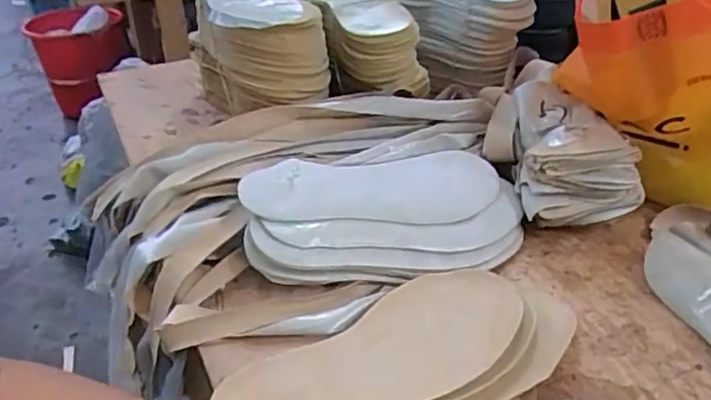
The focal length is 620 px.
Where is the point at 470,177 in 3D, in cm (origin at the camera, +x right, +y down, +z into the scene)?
(10.9, -2.1, 58.3)

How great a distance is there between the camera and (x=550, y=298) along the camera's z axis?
49.8cm

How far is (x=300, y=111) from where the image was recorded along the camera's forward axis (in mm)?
645

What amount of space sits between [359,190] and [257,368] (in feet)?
0.596

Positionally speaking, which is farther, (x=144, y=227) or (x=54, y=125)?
(x=54, y=125)

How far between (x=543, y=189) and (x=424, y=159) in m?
0.116

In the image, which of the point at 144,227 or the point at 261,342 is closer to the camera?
the point at 261,342

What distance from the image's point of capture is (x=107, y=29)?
2.250 metres

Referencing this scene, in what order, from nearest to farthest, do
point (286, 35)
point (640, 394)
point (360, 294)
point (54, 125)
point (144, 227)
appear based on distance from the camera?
point (640, 394)
point (360, 294)
point (144, 227)
point (286, 35)
point (54, 125)

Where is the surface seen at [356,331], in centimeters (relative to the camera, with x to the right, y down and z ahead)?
(0.1, 9.6, 45.4)

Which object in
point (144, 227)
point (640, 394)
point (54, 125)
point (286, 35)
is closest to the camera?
point (640, 394)

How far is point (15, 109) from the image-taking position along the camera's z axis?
2544 mm

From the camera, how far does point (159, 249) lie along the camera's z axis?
530 millimetres

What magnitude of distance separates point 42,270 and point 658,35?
164.4 centimetres

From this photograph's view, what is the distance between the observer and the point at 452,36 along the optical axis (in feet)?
2.557

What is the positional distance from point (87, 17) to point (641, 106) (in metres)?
2.193

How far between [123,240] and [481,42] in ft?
1.569

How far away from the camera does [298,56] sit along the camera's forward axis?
0.641 m

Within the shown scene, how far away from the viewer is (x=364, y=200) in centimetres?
53.2

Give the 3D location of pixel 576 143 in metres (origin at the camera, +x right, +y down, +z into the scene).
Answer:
(0.200, -0.051, 0.555)

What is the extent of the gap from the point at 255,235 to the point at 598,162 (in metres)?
0.303

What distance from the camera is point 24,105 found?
8.470 ft

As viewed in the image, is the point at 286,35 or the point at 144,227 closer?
the point at 144,227
